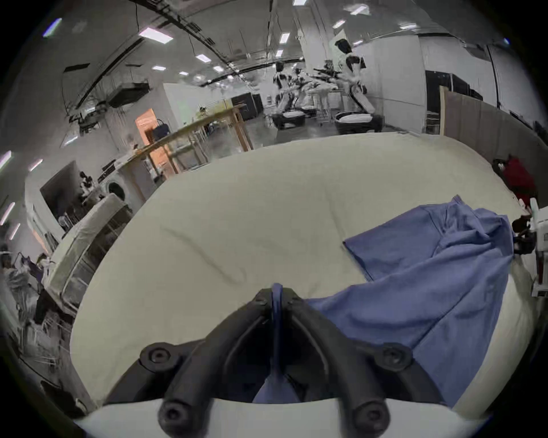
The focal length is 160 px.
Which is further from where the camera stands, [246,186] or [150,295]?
[246,186]

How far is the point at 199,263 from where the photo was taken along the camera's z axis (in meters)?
0.30

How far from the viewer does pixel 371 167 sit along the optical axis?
439mm

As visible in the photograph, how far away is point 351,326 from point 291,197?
32.1 centimetres

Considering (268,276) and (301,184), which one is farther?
(301,184)

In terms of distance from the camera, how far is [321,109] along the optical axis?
3479mm

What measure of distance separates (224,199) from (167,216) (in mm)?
235

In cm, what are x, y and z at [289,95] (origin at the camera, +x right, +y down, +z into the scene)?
(31.6, -261.4, 277.6)

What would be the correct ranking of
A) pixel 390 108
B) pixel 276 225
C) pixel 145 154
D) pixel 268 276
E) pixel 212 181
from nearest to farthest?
pixel 268 276 < pixel 276 225 < pixel 212 181 < pixel 145 154 < pixel 390 108

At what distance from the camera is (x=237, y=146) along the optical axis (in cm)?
317.3

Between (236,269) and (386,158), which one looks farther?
(386,158)

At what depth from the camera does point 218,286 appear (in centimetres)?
25.4

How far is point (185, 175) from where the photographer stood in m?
0.85

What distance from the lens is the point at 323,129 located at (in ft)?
8.88

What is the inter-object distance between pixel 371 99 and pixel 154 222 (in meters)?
3.86

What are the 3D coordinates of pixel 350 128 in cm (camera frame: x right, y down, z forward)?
(106.0, -127.4, 188.6)

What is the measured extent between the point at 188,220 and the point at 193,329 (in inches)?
12.90

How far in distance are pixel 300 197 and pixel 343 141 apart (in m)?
0.51

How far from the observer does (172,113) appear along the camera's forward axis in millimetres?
4569

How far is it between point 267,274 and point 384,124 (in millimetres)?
3561

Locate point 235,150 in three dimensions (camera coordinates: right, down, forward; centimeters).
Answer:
(-74.0, -131.7, 288.0)

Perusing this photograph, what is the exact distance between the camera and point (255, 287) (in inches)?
9.44

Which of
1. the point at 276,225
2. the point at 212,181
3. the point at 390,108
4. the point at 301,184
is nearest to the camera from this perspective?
the point at 276,225
